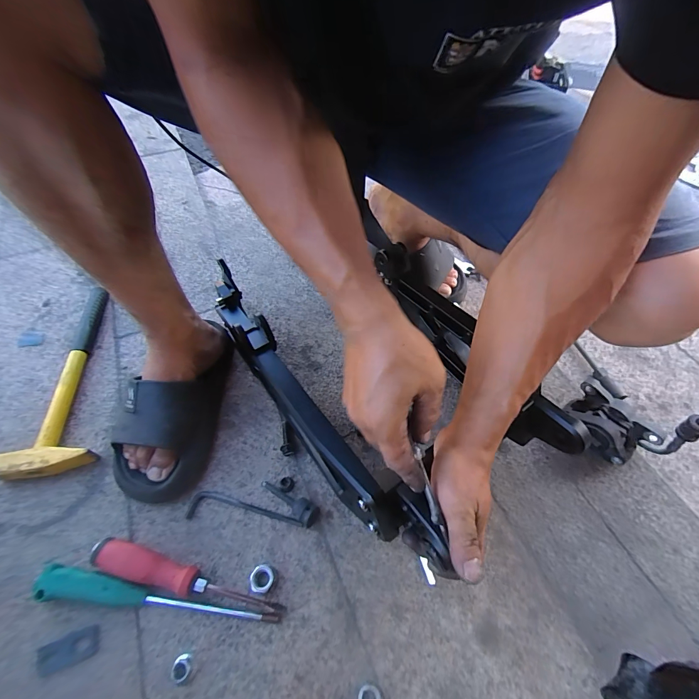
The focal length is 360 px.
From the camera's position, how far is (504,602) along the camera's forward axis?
373 millimetres

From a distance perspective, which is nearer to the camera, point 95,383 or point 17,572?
point 17,572

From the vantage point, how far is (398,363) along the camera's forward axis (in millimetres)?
252

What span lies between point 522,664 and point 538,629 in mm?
35

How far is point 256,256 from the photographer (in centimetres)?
67.4

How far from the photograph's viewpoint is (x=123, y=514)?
1.387 feet

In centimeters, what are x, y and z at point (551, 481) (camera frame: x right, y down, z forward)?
(24.9, 16.3, 44.2)

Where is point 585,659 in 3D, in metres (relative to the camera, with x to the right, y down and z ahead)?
(0.226, 0.297, 0.345)

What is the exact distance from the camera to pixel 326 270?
0.26 m

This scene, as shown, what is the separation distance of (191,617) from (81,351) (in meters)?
0.40

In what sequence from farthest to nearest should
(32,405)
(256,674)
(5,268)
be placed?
1. (5,268)
2. (32,405)
3. (256,674)

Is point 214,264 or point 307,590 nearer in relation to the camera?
point 307,590

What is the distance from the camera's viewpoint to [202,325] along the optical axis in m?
0.49

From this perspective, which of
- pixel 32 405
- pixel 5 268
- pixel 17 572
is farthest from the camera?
pixel 5 268

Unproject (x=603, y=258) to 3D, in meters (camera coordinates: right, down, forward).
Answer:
(0.178, -0.064, 0.252)

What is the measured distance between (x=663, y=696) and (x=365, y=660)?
0.31 metres

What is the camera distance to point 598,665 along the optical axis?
340mm

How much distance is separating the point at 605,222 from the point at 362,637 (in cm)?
42.0

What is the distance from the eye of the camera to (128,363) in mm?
543

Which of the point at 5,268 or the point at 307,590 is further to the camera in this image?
the point at 5,268

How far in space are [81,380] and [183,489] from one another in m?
0.24

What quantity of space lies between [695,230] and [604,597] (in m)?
0.36

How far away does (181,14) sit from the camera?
0.21 m
